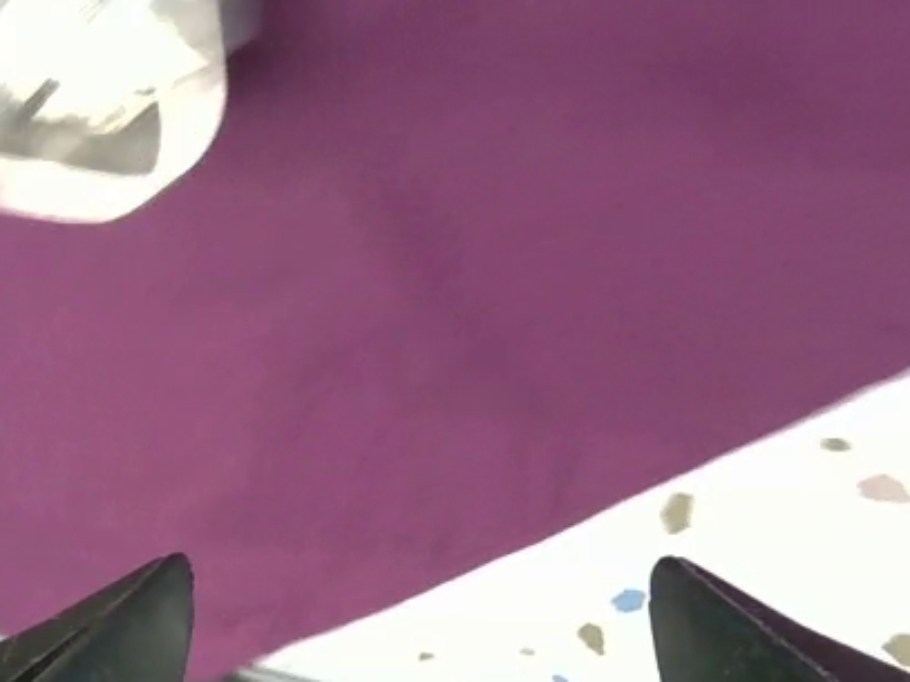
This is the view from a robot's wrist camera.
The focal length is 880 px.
the fabric at x=560, y=204 ahead of fingertips along the gripper's axis:
121 millimeters
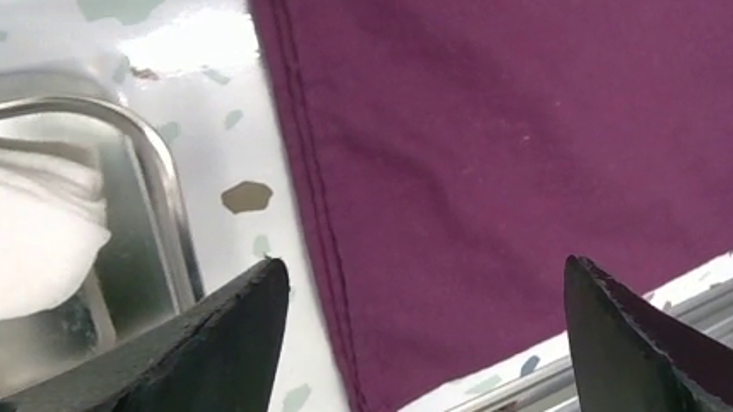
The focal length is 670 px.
the cloth at x=5, y=216 ahead of fingertips along the gripper's axis:
40 millimeters
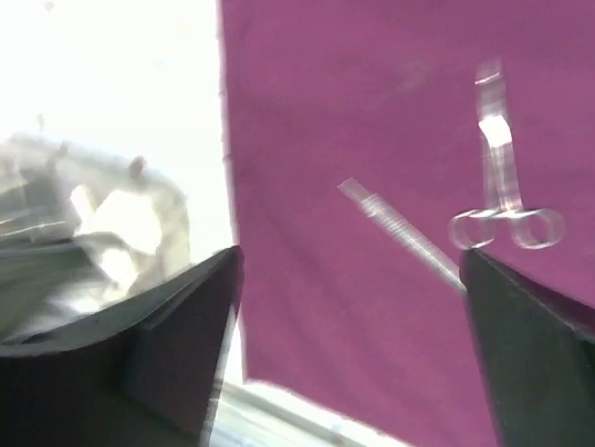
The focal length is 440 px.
the thin silver steel instrument at x=372, y=204 ahead of fingertips along the gripper's axis:
126 millimeters
